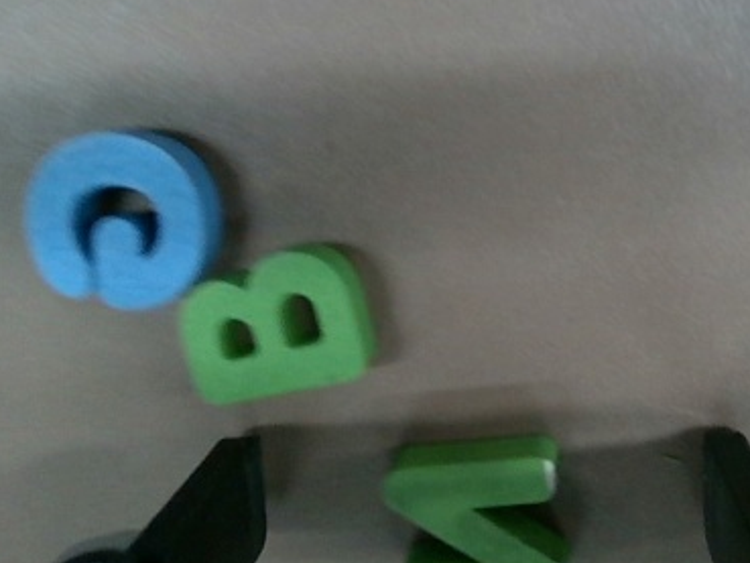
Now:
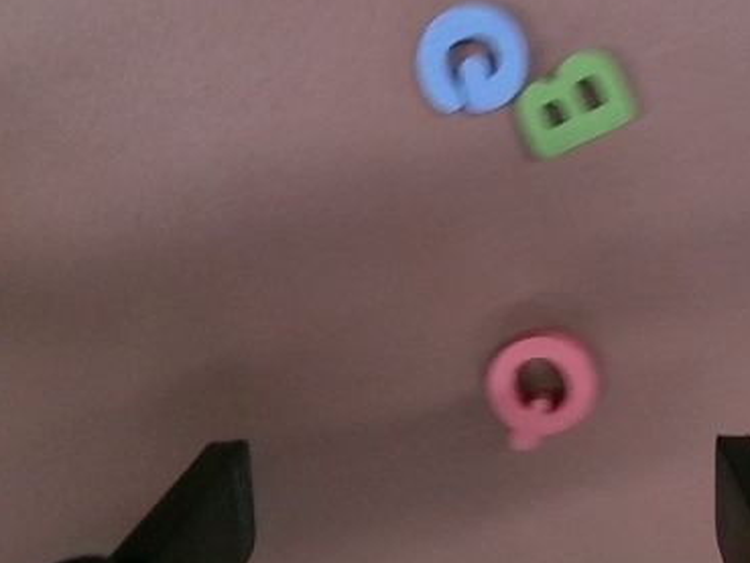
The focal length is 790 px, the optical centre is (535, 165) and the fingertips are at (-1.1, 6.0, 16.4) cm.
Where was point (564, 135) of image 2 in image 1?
[242, 378]
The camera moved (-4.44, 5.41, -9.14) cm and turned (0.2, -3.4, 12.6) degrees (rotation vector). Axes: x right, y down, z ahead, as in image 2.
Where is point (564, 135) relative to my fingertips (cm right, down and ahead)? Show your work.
Match in image 1: (242, 378)
Lens distortion: small
Corrected for the turn = (242, 378) rotated by (-0.2, 3.4, -12.6) degrees = (346, 430)
Parallax in y = 430 − 135 = 295 px
Pixels from centre = 430 − 165 = 265 px
Depth = (focal length × move down − pixels from centre × move ahead) / parallax = (790 × 5.41 − 265 × (-9.14)) / 295 = (4273.9 − (-2422.1)) / 295 = 6696 / 295 = 22.7 cm
Right of the camera = (x − centre x) × depth / focal length = (564 − 535) × 22.7 / 790 = 0.8 cm
Down from the camera = (y − centre y) × depth / focal length = (135 − 165) × 22.7 / 790 = -0.9 cm
Offset = (right, down, depth) − fingertips = (0.8, -0.9, 22.7) − (-1.1, 6.0, 16.4) = (1.9, -6.9, 6.3) cm
Is that point where the fingertips would close? no
